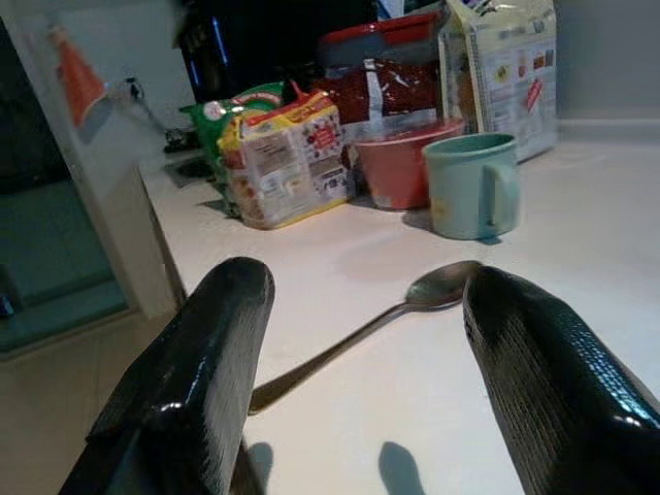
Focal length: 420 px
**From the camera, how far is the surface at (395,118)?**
55.2 centimetres.

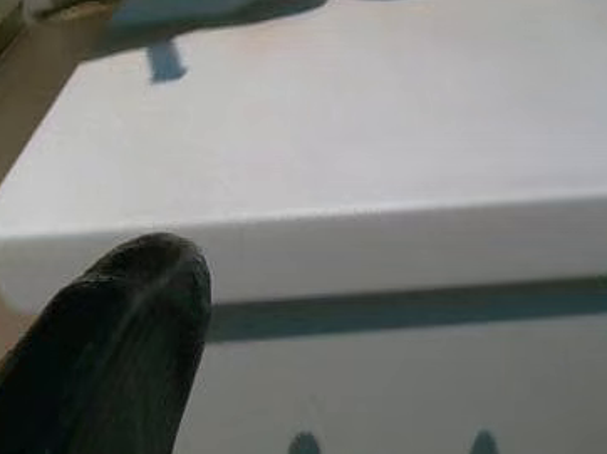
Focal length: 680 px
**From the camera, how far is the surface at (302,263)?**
21.1 centimetres.

